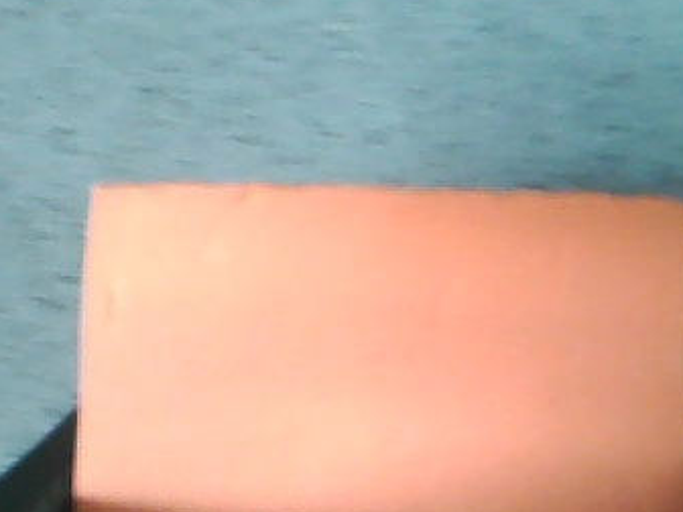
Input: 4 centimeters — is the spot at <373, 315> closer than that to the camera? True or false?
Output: false
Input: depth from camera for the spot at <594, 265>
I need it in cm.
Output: Roughly 9.3 centimeters from the viewpoint.
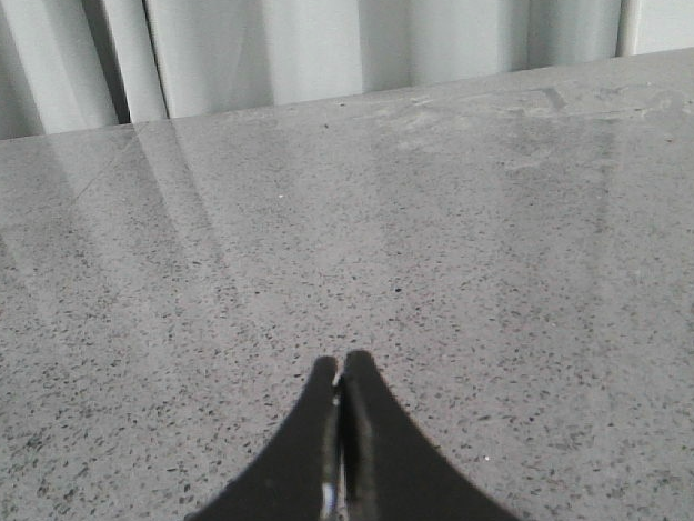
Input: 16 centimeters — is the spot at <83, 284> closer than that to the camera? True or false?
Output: false
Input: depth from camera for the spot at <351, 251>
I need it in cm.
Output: Roughly 31.7 centimeters from the viewpoint.
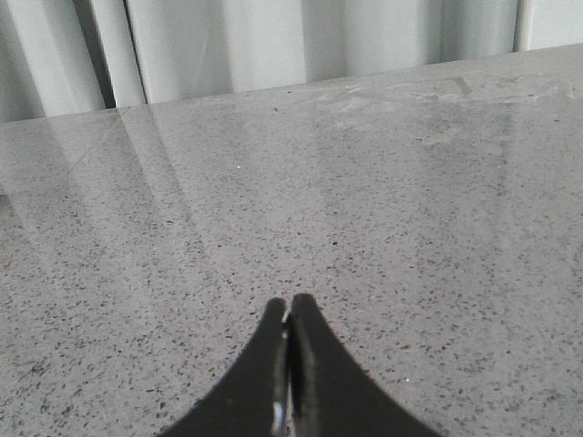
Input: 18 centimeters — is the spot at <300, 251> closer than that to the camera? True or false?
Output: false
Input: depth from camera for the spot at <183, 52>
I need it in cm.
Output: Roughly 61.8 centimeters from the viewpoint.
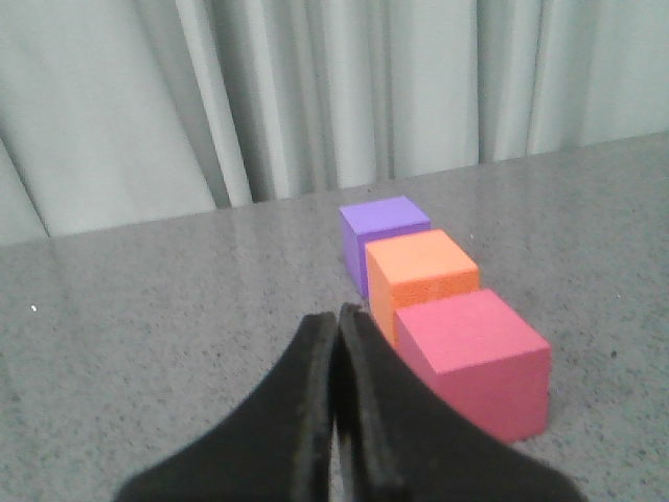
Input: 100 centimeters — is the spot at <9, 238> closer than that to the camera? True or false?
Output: true
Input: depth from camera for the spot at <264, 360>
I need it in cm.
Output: Roughly 36.0 centimeters from the viewpoint.
